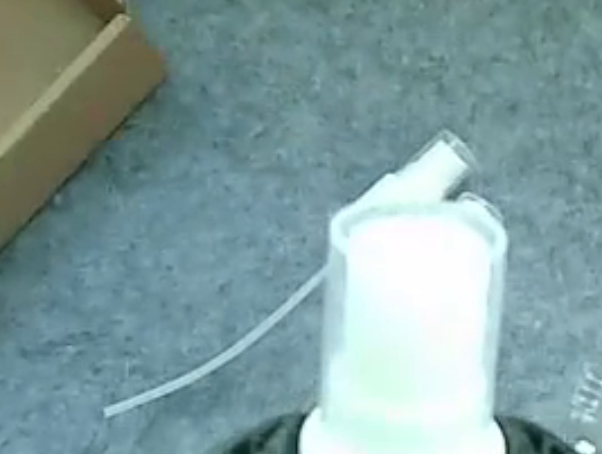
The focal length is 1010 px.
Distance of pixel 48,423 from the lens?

36.1 cm.

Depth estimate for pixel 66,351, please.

36.7 cm.

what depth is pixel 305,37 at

38.1 cm.

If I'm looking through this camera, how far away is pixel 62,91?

34.8 cm.

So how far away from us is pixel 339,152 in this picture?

36.5 cm.

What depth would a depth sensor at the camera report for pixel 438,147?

34.0 cm.

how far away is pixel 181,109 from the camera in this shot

38.4 cm.

